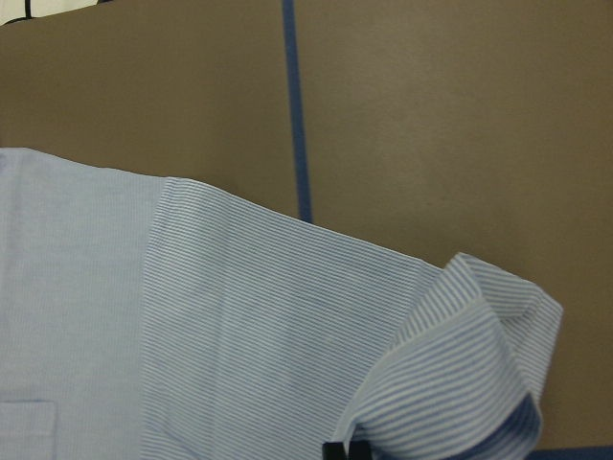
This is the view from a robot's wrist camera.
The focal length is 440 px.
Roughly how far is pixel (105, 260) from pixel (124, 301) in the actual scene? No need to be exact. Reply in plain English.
Measured point to point, pixel (105, 260) and pixel (124, 301) are 38 millimeters apart.

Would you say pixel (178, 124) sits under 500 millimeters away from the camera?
yes

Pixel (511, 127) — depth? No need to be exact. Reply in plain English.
The estimated depth of pixel (511, 127) from the camera is 318 millimeters.

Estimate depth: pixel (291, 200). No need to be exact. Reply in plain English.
Relative to the camera, pixel (291, 200) sits at a depth of 331 millimeters.

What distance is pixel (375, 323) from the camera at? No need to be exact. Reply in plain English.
The z-distance from the camera to pixel (375, 323) is 299 millimeters.

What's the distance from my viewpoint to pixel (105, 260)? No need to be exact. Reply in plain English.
Pixel (105, 260) is at a depth of 344 millimeters.

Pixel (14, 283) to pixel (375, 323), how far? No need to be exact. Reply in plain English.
The vector from pixel (14, 283) to pixel (375, 323) has a length of 285 millimeters.

